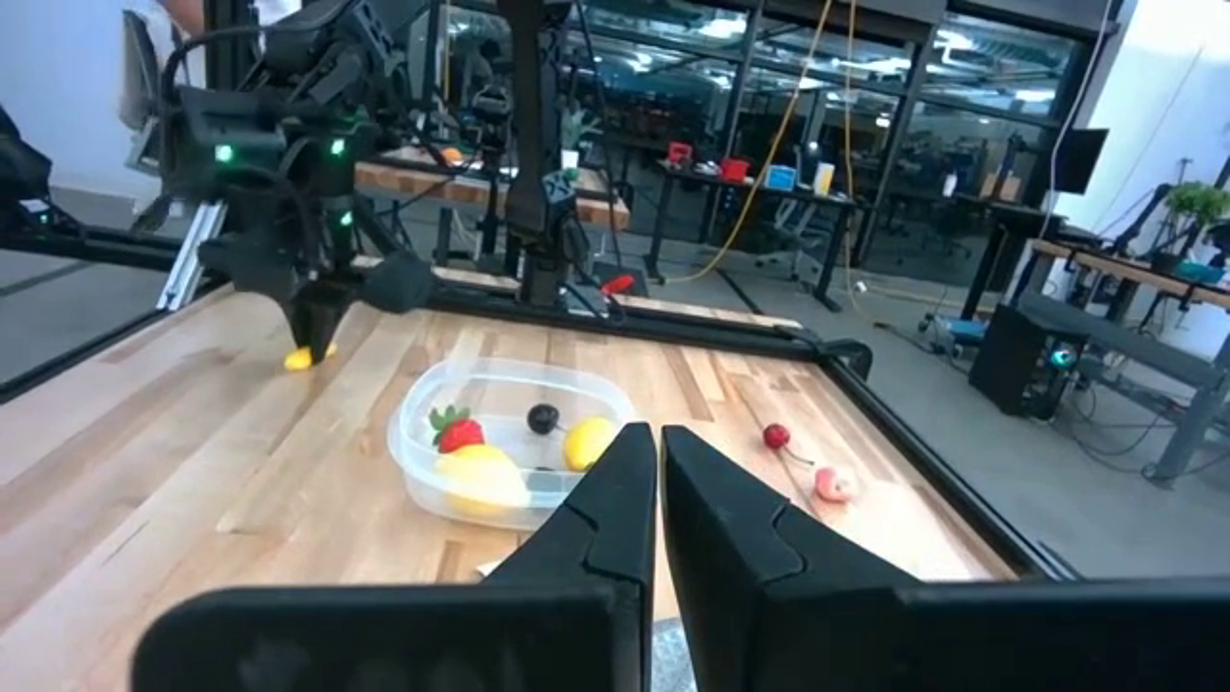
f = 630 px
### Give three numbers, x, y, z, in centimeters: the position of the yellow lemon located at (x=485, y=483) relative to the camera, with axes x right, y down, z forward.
-7.6, 8.5, 38.4

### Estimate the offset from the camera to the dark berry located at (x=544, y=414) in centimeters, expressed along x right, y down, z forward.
-5.3, 5.6, 51.2

